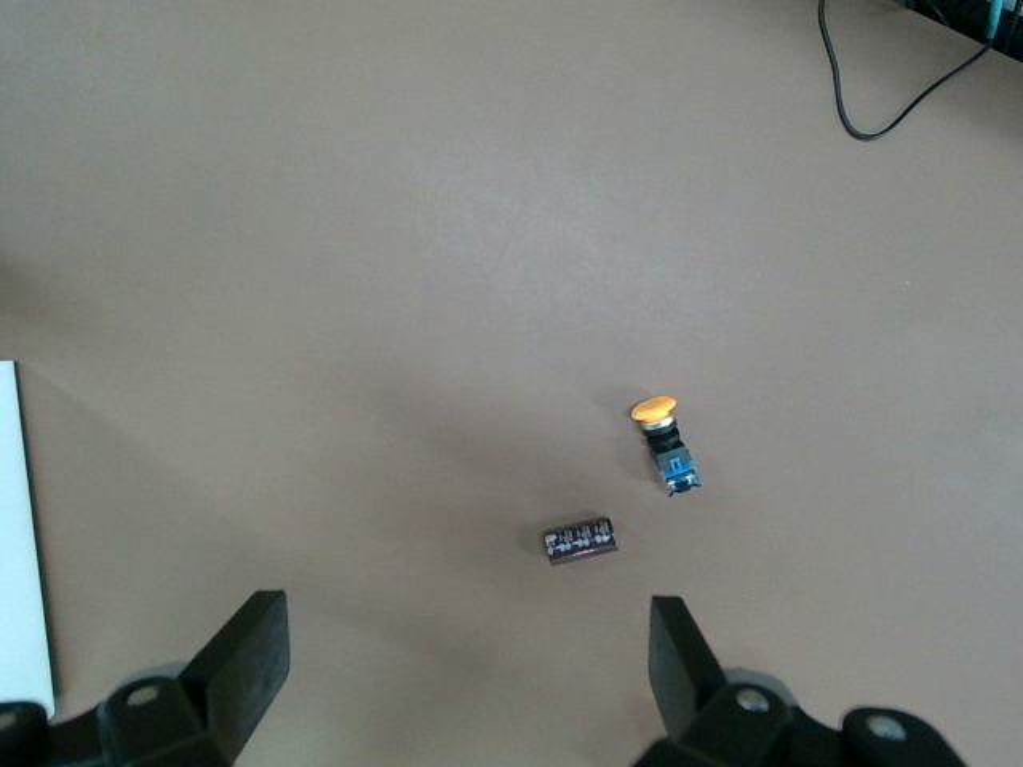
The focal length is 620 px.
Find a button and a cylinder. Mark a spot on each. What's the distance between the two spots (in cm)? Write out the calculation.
Button: at (659, 429), depth ≈ 52.2 cm
Cylinder: at (582, 539), depth ≈ 54.3 cm
Offset across the image ≈ 11.6 cm
Depth offset = 54.3 - 52.2 = 2.1 cm
Straight-line distance = sqrt(offset across the image^2 + depth offset^2) = sqrt(11.6^2 + 2.1^2) = 11.8 cm
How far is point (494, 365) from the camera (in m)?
0.554
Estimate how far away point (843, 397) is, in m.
0.543
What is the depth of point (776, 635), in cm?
57.1
